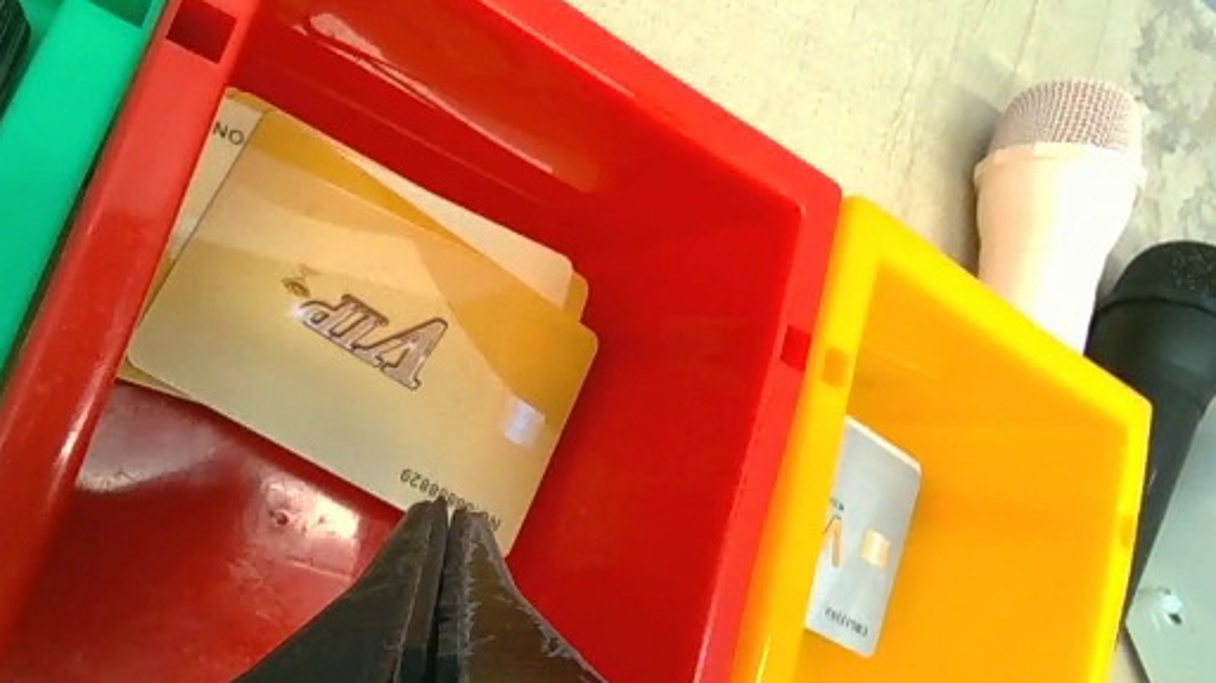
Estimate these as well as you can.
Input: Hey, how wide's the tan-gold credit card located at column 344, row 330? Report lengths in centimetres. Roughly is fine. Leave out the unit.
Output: 5
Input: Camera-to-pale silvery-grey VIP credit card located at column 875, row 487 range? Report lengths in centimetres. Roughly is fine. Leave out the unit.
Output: 25
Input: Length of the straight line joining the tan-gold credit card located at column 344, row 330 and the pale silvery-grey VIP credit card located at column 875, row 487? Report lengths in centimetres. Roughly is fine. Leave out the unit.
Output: 15
